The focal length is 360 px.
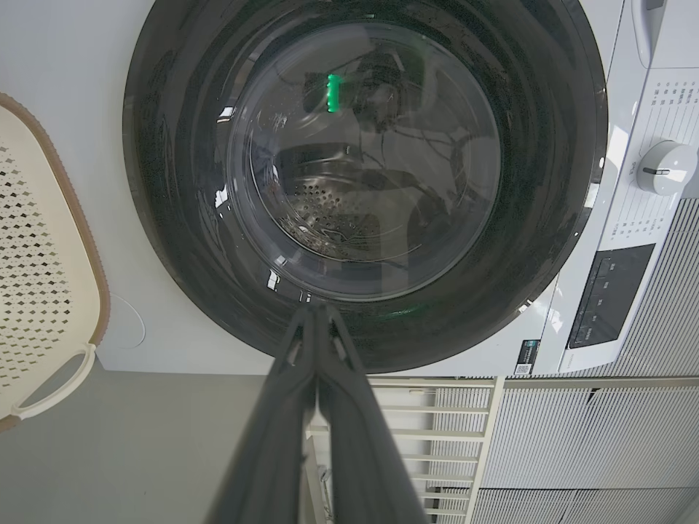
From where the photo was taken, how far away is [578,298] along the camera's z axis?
0.419 m

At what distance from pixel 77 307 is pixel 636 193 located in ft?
2.035

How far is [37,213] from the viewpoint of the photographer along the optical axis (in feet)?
1.178

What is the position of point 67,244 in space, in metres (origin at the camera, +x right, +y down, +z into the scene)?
(-0.323, -0.019, 0.377)

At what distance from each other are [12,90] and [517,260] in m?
0.559

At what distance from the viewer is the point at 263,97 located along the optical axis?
1.156 ft

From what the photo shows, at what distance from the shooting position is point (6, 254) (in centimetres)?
37.2

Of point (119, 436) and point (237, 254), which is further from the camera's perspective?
point (119, 436)

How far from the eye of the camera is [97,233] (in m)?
0.412

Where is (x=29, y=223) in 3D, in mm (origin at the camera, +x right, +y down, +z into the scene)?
(-359, -43, 363)

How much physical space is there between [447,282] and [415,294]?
0.038 m

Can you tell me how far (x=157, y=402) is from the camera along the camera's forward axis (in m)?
0.714

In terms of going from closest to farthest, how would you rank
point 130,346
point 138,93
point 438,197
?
point 138,93, point 438,197, point 130,346

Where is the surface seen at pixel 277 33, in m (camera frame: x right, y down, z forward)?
(-0.065, -0.205, 0.305)

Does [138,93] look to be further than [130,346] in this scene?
No

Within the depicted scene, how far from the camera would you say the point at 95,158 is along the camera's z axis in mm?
366

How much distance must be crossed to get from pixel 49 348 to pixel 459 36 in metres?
0.514

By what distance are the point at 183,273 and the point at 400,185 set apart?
0.857 ft

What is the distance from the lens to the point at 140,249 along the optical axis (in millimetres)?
422

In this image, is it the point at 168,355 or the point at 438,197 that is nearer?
the point at 438,197

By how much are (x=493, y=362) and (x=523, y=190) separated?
23.7 cm

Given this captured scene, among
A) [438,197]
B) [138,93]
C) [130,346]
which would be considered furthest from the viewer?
[130,346]

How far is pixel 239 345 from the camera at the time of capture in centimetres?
48.8
